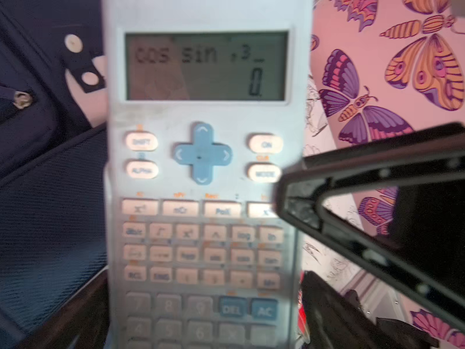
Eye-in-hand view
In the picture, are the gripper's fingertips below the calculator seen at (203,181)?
Yes.

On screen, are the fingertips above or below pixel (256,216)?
Below.

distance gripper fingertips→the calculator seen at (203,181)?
Roughly 2.1 inches.

